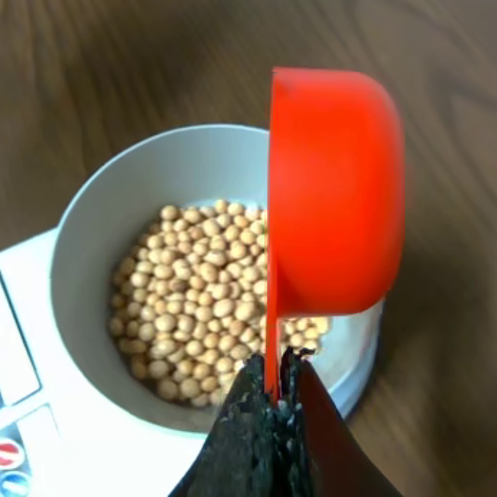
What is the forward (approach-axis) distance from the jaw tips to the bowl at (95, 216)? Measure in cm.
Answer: 9.8 centimeters.
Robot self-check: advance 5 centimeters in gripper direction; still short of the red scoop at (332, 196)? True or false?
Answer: False.
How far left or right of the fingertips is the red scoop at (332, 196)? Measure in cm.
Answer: Right: 1.4 centimeters.
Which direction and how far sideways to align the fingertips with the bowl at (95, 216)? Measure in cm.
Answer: Left: 6.6 centimeters.
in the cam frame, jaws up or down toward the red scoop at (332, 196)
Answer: Up.
